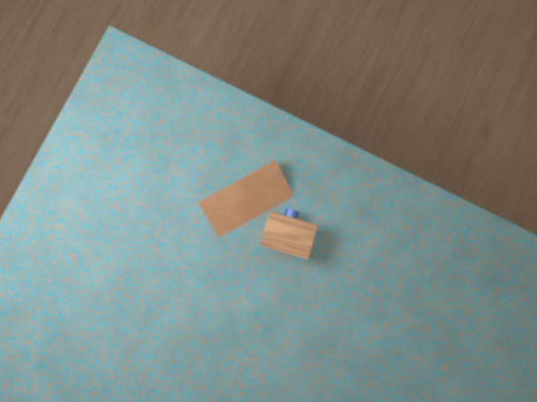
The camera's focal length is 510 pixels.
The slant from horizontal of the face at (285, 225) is 0 deg.
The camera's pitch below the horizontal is 85 deg.
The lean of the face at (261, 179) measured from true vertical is 62 deg.
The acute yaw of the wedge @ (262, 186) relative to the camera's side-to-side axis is 29 deg.
